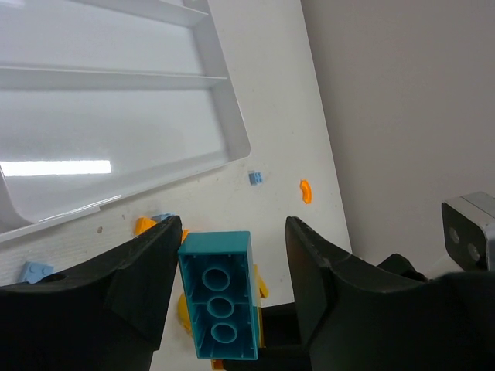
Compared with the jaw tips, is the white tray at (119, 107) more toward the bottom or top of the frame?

top

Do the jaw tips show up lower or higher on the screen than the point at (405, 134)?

lower

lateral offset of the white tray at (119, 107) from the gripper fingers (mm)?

117 mm left

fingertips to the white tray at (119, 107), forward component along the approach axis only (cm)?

15.9 cm

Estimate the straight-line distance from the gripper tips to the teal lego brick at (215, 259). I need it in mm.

21 mm

